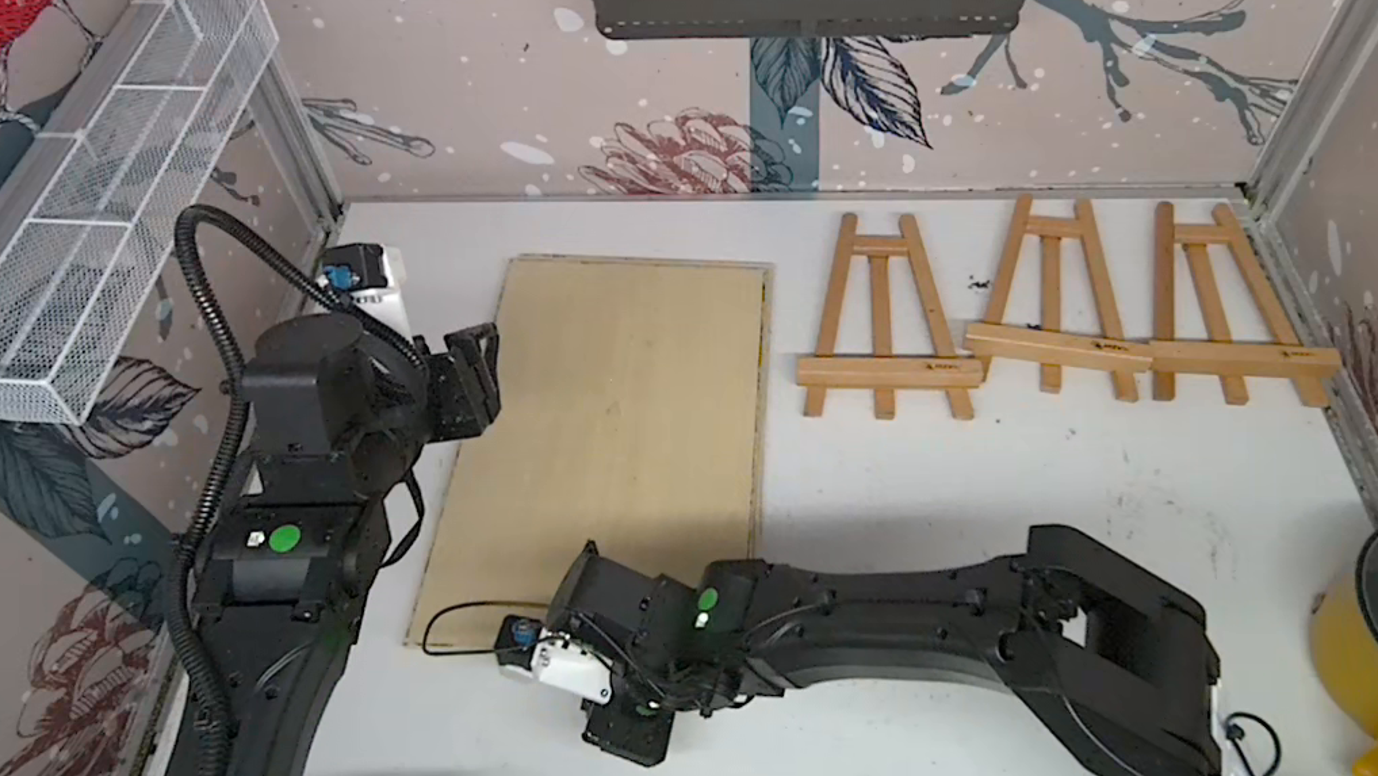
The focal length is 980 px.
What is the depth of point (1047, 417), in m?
1.052
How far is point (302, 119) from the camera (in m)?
1.180
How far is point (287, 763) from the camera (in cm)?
46.2
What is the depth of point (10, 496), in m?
0.762
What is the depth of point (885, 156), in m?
1.230
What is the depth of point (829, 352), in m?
1.081
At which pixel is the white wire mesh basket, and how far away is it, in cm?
(27, 344), 70.7 cm
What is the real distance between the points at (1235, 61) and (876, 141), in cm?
41.6
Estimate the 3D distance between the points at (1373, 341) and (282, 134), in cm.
124.3
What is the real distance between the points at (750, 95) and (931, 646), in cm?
76.7
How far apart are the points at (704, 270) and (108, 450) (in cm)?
60.4
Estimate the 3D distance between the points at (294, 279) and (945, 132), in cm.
81.8
